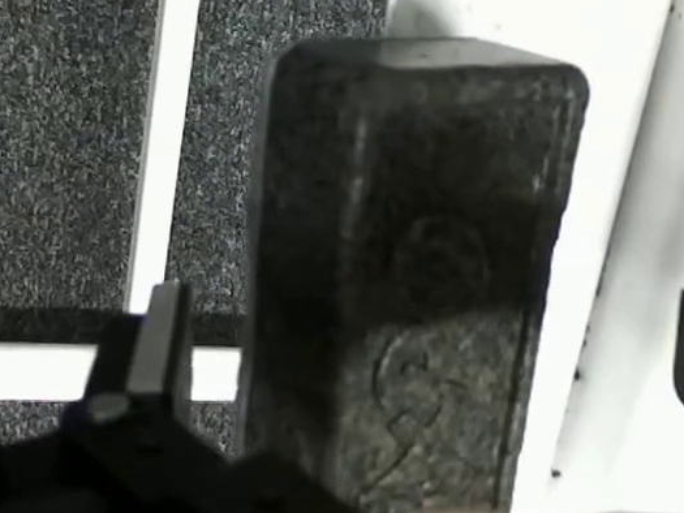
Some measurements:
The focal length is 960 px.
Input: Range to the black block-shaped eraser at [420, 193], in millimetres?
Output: About 152 millimetres
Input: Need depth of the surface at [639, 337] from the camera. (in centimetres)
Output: About 21.6 centimetres
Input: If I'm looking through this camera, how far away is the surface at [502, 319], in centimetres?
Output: About 16.9 centimetres
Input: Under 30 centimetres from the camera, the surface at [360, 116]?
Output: Yes
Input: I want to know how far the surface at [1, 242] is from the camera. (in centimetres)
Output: About 87.4 centimetres
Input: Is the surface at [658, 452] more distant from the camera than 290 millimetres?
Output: No
